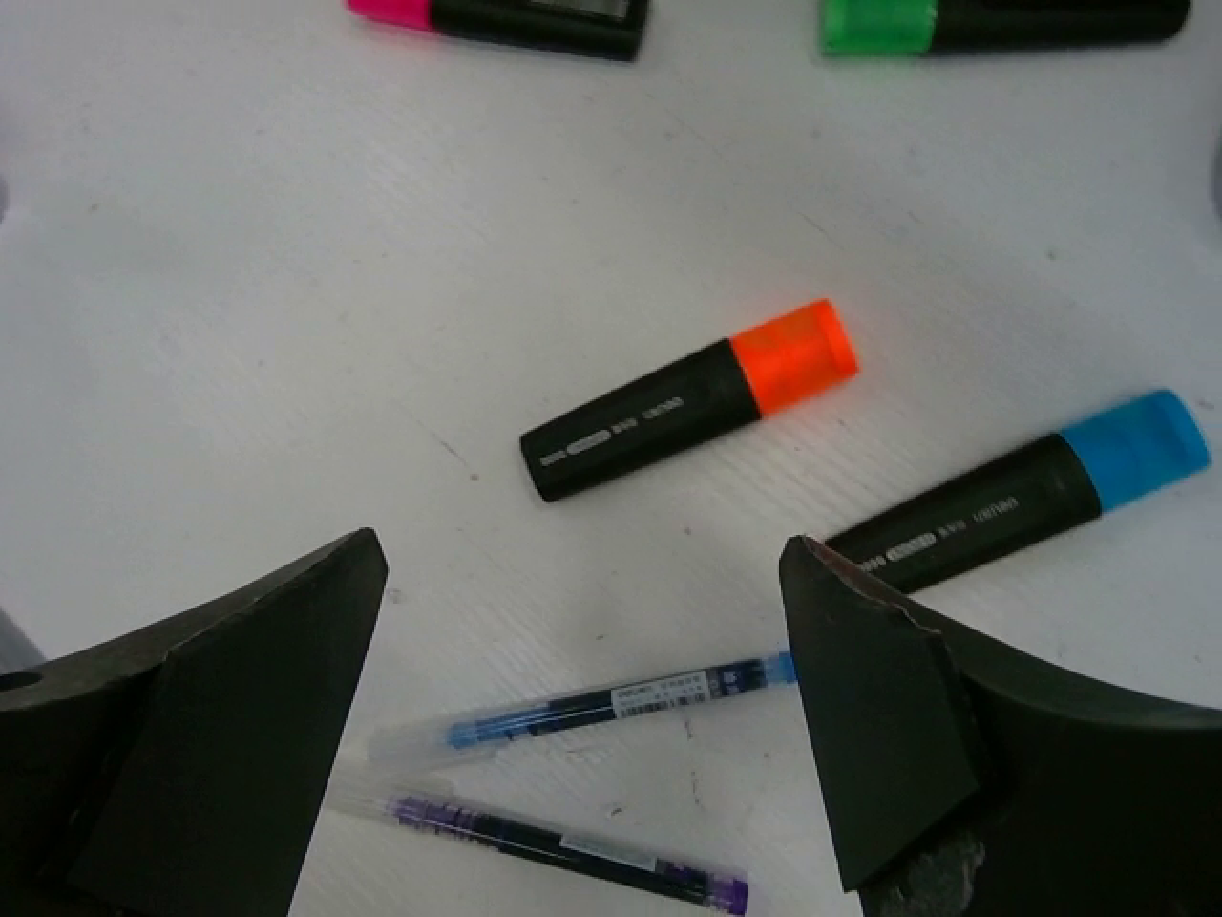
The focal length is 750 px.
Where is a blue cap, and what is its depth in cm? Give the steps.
Location: (1142, 444)
Edges: (1118, 406), (1155, 488)
Size in the image = sqrt((1155 - 1118)^2 + (488 - 406)^2) = 90 px
True size: about 2.5 cm
Distance from the camera = focal length * true size / size in the image = 750 * 2.5 / 90 = 20.8 cm
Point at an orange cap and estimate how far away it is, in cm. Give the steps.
Location: (795, 354)
Edges: (746, 377), (846, 334)
Size in the image = sqrt((846 - 746)^2 + (377 - 334)^2) = 109 px
True size: about 3.2 cm
Distance from the camera = focal length * true size / size in the image = 750 * 3.2 / 109 = 22.0 cm
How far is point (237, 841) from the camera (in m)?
0.094
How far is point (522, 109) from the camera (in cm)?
25.7
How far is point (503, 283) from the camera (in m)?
0.253
